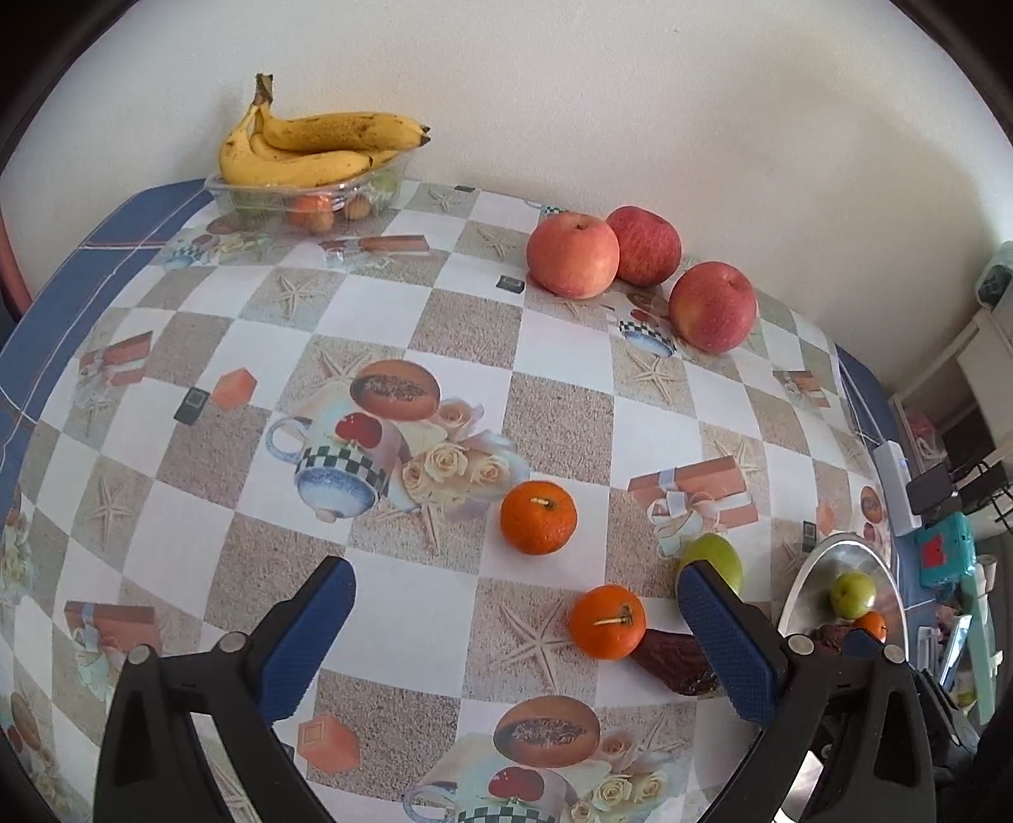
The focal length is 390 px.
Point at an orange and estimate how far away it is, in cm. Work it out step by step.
Position in the image: (536, 513)
Opposite edges: (500, 517), (577, 517)
Span in the image = 577 - 500 = 77 px
Actual span ~ 3.5 cm
Depth = focal length * actual span / span in the image = 390 * 3.5 / 77 = 17.7 cm
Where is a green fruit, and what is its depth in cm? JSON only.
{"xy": [715, 549], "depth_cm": 17.8}
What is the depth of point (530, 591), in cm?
17.8
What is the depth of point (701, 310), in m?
0.262
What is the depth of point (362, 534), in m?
0.172
